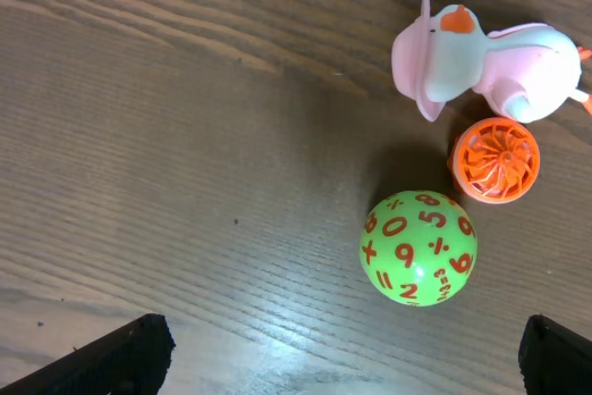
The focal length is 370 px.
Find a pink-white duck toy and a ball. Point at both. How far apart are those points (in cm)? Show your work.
Pink-white duck toy: at (515, 64), depth: about 19.6 cm
Ball: at (417, 236), depth: about 18.3 cm
Offset in the image plane: about 10.7 cm
Depth offset = 19.6 - 18.3 = 1.3 cm
Total distance = sqrt(offset in the image plane^2 + depth offset^2) = sqrt(10.7^2 + 1.3^2) = 10.8 cm
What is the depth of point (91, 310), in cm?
25.3
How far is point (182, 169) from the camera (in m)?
0.248
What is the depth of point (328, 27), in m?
0.243
